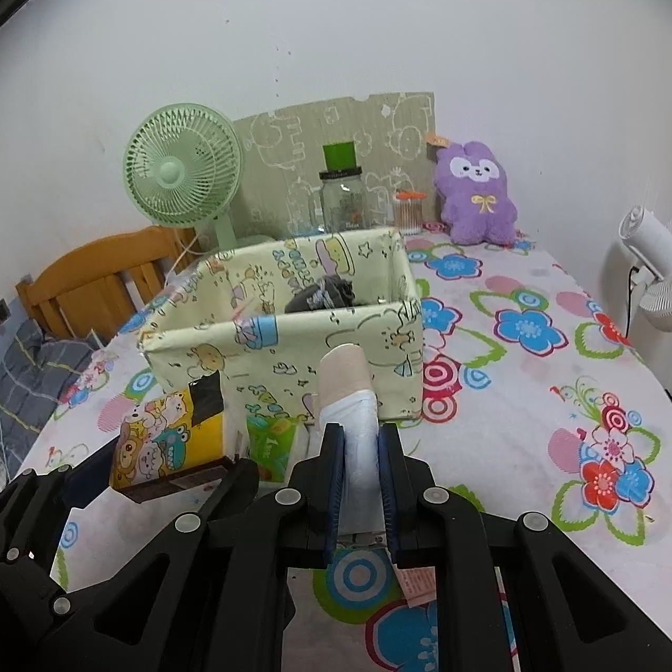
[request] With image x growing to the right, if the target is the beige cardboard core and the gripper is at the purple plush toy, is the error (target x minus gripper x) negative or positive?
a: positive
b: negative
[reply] b
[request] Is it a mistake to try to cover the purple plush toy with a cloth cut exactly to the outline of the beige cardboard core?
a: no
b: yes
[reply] b
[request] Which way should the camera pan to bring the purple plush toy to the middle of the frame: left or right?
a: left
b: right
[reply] b
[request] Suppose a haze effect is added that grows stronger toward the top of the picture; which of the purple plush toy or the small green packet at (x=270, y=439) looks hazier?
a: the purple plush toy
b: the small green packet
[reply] a
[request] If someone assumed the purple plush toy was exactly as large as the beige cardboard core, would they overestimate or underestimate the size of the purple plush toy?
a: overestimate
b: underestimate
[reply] b
